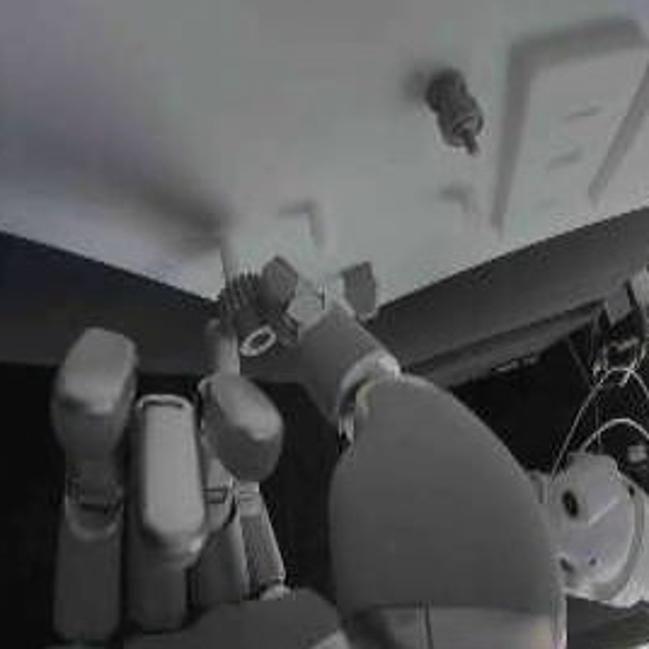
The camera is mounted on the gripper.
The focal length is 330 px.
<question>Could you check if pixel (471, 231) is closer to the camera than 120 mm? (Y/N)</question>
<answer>N</answer>
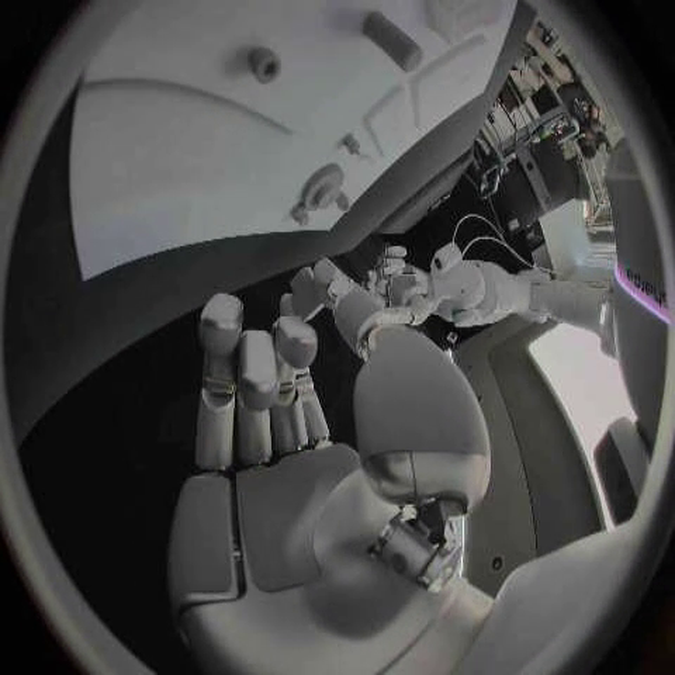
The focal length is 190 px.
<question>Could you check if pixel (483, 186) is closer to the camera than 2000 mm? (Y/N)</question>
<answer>Y</answer>
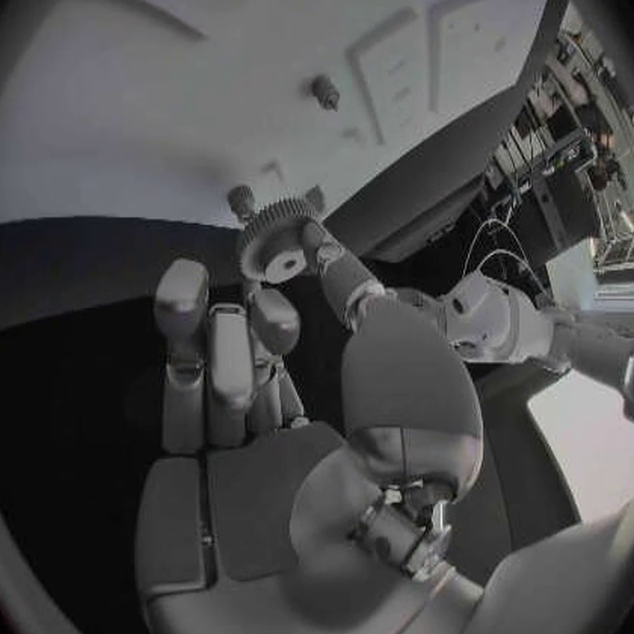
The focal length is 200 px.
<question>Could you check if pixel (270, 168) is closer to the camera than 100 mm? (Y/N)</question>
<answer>N</answer>
